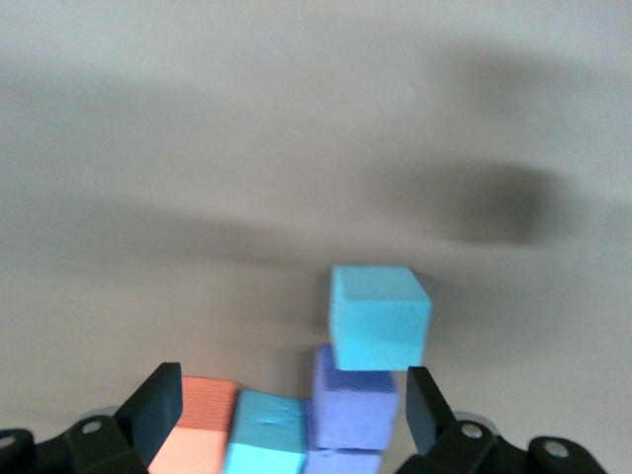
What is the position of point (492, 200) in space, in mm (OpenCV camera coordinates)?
(137, -32, 301)

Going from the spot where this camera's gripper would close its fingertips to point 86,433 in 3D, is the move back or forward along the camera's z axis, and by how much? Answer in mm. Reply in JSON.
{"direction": "back", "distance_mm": 62}

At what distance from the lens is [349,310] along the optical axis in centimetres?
25.4

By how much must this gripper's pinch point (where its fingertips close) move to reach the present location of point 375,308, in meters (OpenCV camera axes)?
(0.048, -0.018, 0.090)

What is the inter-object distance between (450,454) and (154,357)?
0.304 m

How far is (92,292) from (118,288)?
22 mm

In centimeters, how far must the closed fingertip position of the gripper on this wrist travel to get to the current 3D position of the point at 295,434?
19.1

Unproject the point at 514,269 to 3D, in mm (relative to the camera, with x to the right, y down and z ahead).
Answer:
(167, 24, 324)

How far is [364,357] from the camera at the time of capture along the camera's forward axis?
10.49 inches

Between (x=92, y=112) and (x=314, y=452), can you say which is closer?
(x=92, y=112)

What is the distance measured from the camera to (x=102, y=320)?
32.0 centimetres

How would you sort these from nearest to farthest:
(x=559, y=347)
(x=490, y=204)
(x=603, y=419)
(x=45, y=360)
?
(x=490, y=204) < (x=45, y=360) < (x=559, y=347) < (x=603, y=419)

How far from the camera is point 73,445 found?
0.097 m

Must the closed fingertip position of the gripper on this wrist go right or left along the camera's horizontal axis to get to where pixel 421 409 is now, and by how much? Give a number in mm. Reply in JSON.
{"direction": "right", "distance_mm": 45}

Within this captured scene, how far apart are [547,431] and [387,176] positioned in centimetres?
32.4

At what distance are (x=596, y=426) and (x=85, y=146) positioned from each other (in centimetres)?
53.8

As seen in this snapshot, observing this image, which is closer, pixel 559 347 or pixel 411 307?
pixel 411 307

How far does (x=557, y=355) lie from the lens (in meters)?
0.359

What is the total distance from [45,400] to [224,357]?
0.169 metres

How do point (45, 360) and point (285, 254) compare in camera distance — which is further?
point (45, 360)

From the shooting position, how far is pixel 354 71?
26.3 cm

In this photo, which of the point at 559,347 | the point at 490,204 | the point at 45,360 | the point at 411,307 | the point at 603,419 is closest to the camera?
the point at 411,307

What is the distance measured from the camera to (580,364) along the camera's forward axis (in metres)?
0.364

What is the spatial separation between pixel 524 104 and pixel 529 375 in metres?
0.252

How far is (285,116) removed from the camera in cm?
27.1

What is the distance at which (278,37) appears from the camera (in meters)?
0.253

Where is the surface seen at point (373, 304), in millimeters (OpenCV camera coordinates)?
(36, 42, 254)
